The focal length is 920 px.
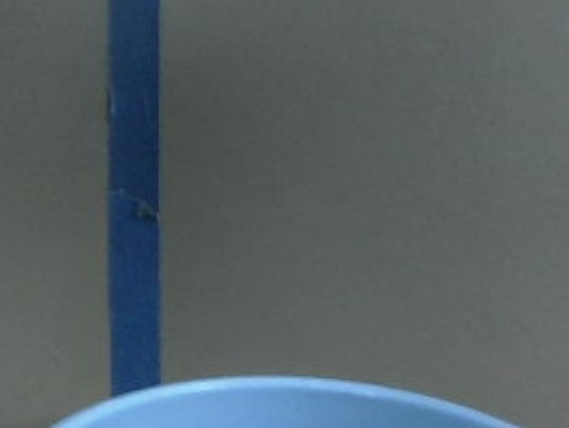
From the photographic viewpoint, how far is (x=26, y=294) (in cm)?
17.7

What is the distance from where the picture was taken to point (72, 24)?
0.588 feet

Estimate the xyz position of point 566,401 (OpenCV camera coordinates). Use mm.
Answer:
(57, 38, 190)

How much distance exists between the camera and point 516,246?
0.190 meters

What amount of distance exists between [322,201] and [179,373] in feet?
0.146

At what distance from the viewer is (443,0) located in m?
0.189

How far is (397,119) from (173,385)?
6.9cm

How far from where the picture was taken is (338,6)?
0.186 meters

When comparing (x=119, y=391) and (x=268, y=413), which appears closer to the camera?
(x=268, y=413)

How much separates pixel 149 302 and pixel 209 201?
2.3 centimetres

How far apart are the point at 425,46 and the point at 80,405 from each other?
99mm

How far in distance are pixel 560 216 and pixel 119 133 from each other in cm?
9.0

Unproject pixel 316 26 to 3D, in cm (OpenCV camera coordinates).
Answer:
(0.6, -3.7, 18.5)

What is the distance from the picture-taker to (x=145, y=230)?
0.180 metres

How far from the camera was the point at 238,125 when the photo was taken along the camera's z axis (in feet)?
0.600

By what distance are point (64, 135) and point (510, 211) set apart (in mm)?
90

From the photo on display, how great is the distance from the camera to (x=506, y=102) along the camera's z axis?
7.48 inches

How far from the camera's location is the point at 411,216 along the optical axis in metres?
0.187

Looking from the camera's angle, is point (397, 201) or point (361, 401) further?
point (397, 201)

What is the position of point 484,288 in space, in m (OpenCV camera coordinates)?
(0.040, 0.015, 0.189)

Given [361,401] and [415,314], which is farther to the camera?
[415,314]
